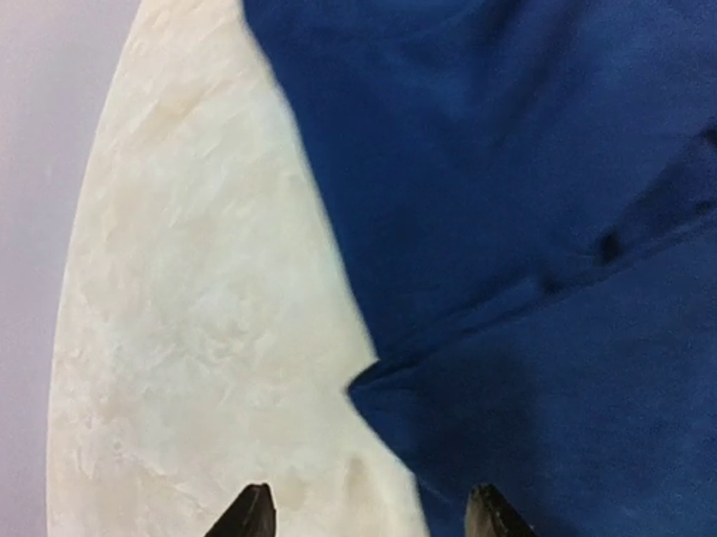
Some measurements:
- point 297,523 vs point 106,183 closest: point 297,523
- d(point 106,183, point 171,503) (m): 0.182
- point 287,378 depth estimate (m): 0.194
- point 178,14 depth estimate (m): 0.261
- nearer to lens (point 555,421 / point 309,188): point 555,421
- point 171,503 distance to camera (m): 0.206
